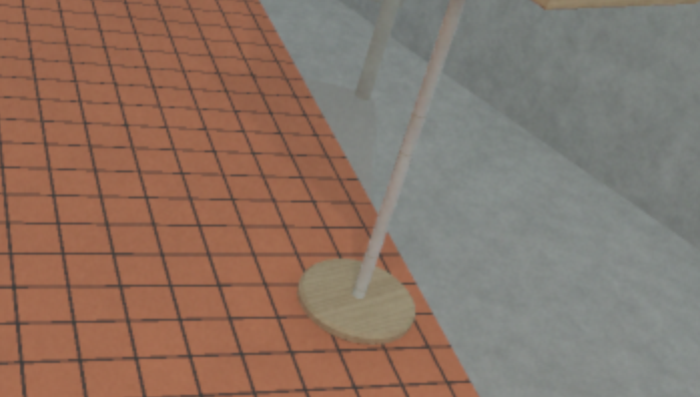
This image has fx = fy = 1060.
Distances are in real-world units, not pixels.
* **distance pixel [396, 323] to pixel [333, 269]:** 5.3 cm.
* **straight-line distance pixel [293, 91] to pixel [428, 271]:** 147.5 cm.
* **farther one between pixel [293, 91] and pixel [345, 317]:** Pixel [293, 91].
